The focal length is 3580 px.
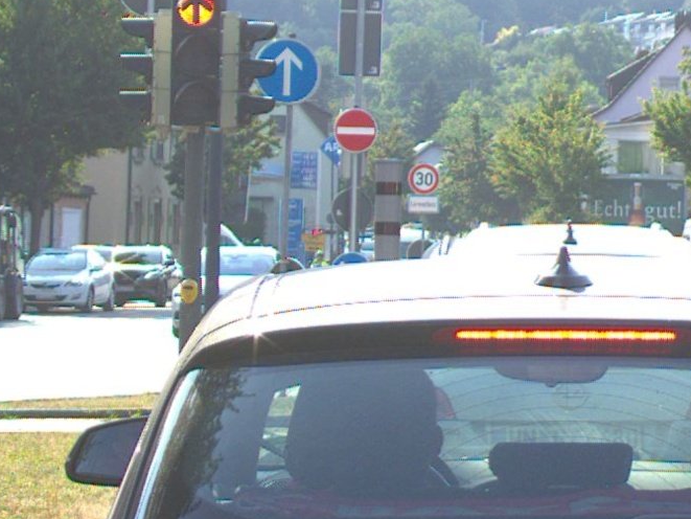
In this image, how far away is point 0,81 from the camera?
7930 centimetres

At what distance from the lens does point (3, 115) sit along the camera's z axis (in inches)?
3163

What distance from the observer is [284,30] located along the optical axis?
94.9ft

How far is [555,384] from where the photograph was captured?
5.25 meters
